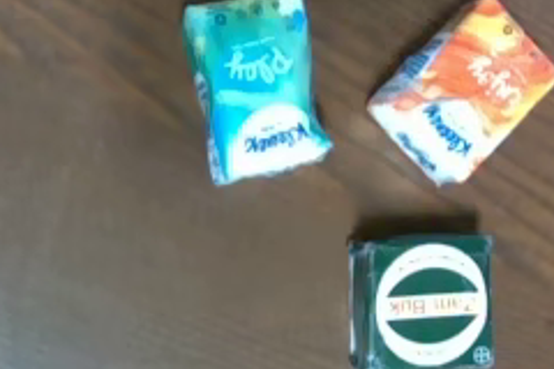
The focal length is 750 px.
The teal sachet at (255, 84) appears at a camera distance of 0.313 m.
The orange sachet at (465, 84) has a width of 0.074 m.
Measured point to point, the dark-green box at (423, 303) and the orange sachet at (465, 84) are 0.100 m apart.
